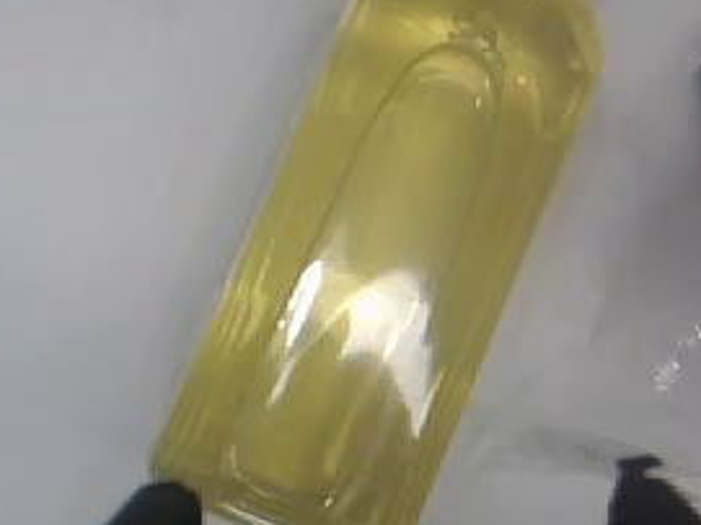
So how far away from us is pixel [324, 91] in this picture?
0.278 m
So how far away from us is pixel [244, 200] in this picture?
0.325 m
So how far away from us is pixel [389, 177] in this picture?
0.274 m
So how far away from us is pixel [115, 50] in this picture?
0.325 m
